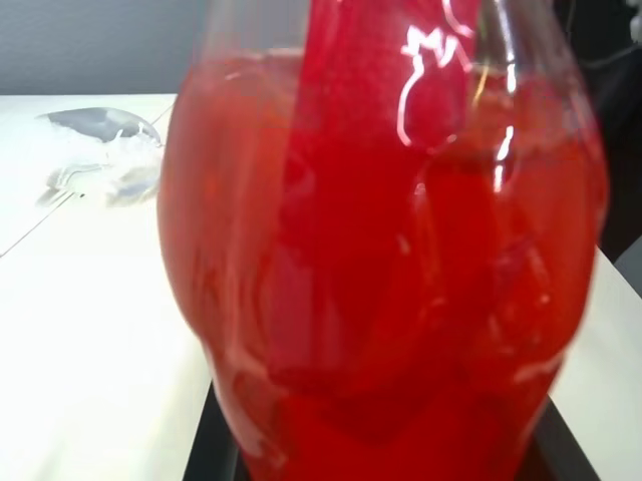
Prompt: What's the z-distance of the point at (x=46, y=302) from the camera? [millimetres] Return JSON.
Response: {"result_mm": 229}

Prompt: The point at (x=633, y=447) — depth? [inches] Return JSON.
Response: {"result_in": 6.3}

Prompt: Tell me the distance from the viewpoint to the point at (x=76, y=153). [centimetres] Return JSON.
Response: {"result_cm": 28.4}

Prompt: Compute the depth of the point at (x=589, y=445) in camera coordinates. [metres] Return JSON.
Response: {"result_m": 0.161}

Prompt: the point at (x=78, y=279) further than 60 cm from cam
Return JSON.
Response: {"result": false}

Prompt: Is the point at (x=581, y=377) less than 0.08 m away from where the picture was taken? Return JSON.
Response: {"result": false}

